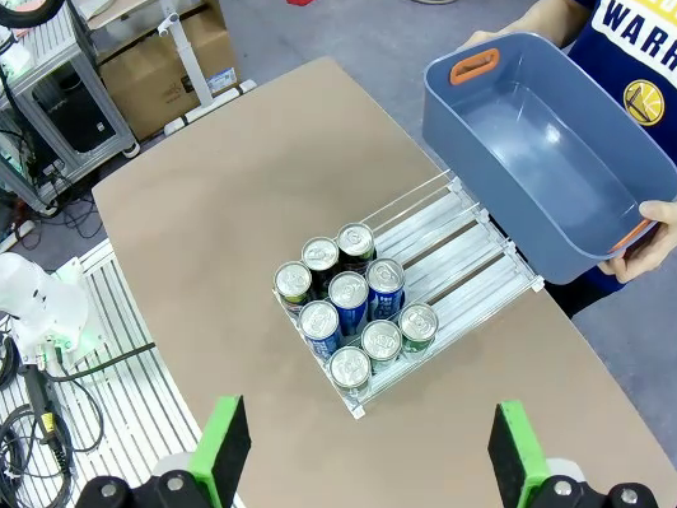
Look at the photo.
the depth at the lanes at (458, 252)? 75.2 cm
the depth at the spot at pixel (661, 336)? 154.7 cm
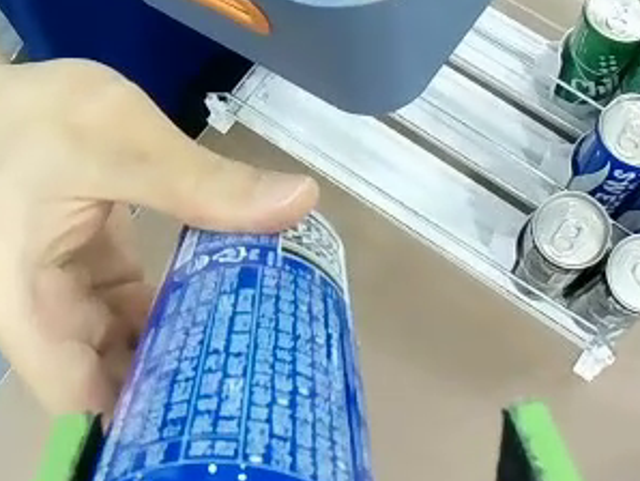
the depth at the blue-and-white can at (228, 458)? 11.1 cm
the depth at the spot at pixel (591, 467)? 55.6 cm
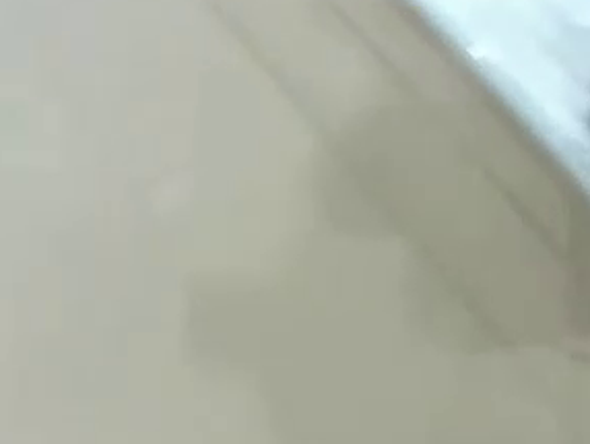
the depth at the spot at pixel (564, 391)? 25.1 cm
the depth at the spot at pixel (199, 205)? 30.0 cm
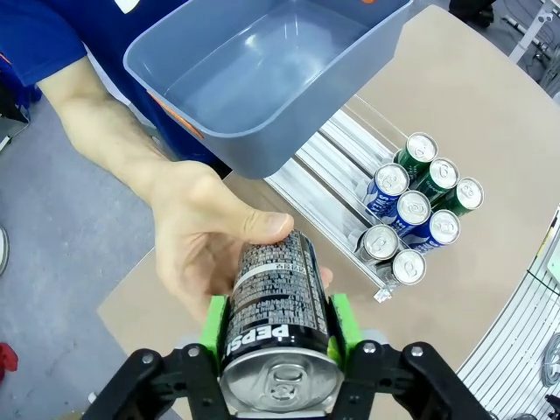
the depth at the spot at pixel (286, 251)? 16.0 cm
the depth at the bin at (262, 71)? 36.6 cm
